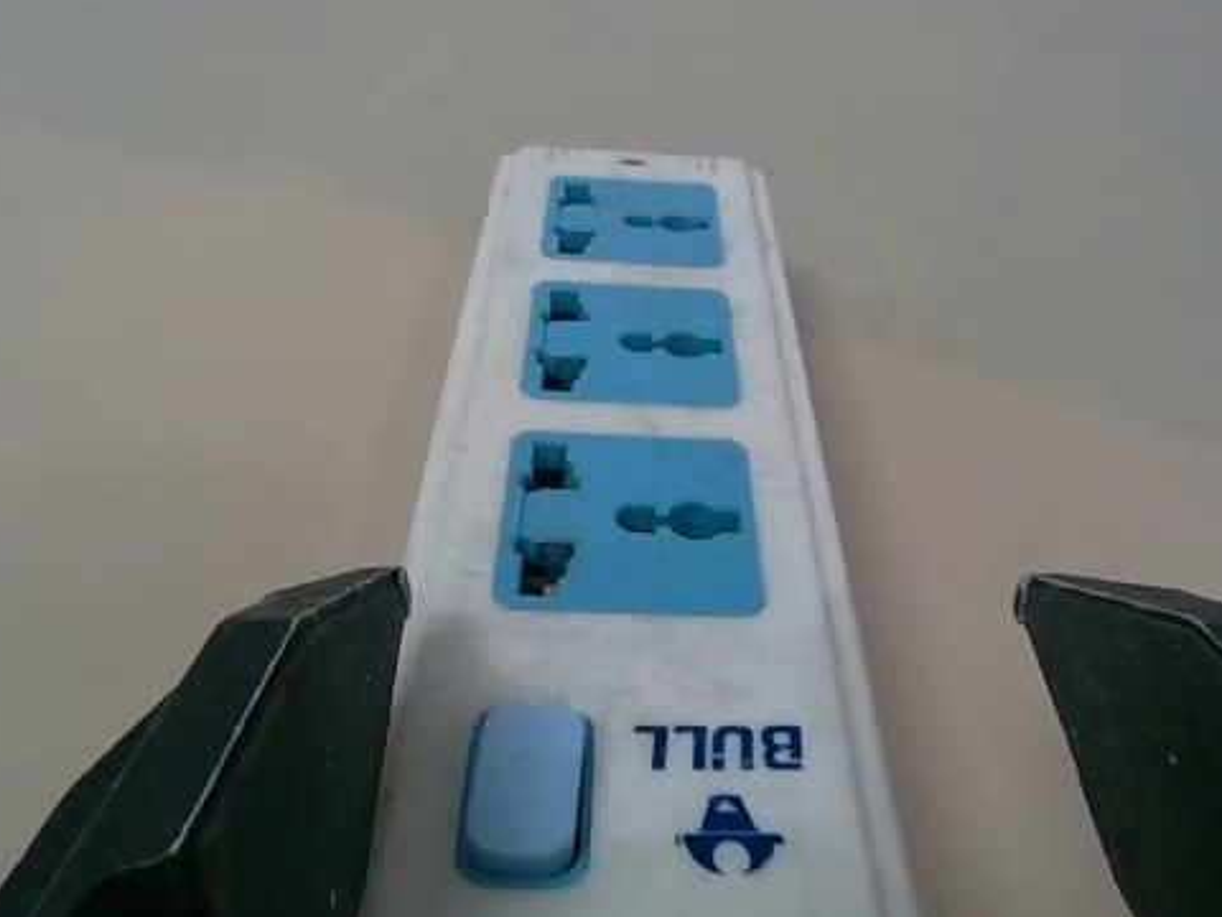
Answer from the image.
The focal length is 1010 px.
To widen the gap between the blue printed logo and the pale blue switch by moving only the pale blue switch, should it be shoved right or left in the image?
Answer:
left
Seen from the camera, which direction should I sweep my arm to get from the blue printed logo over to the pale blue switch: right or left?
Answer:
left
